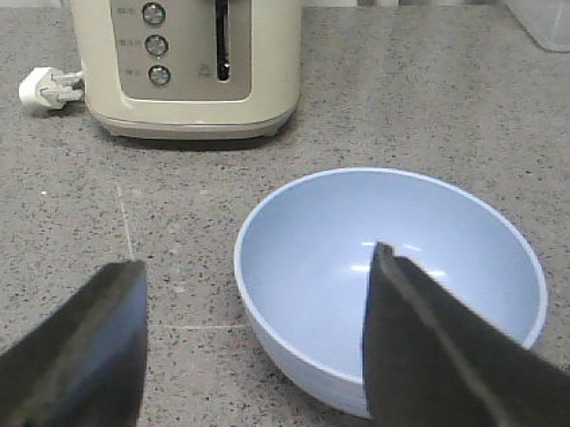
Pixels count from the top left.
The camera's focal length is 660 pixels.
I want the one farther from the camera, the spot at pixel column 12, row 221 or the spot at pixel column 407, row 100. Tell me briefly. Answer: I think the spot at pixel column 407, row 100.
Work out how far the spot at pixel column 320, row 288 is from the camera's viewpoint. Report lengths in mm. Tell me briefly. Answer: Somewhere near 349 mm.
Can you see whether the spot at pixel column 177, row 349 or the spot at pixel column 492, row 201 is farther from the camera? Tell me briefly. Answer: The spot at pixel column 492, row 201, by depth.
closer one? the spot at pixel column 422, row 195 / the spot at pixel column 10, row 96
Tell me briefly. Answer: Looks like the spot at pixel column 422, row 195.
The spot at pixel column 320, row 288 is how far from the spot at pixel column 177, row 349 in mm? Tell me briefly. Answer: 78 mm or so.
